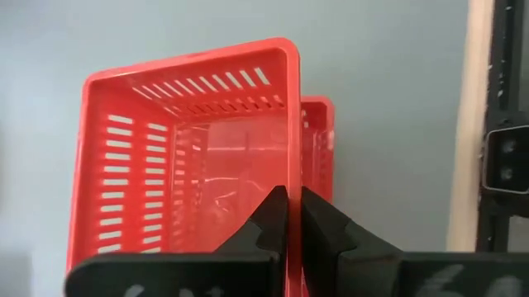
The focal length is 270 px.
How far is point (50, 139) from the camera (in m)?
0.298
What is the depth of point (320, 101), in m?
0.169
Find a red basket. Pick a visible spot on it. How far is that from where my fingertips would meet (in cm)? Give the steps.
Where the fingertips would meet: pixel (291, 197), depth ≈ 11.0 cm
Red basket: pixel (190, 148), depth ≈ 17.6 cm
Forward = object depth - fingertip depth = 17.6 - 11.0 = 6.6 cm
Right of the fingertips ≈ -6.0 cm
Down from the fingertips ≈ -2.0 cm
Total distance = √(forward² + right² + down²) = √(6.6² + (-6.0)² + (-2.0)²) = 9.1 cm
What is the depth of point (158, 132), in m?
0.170
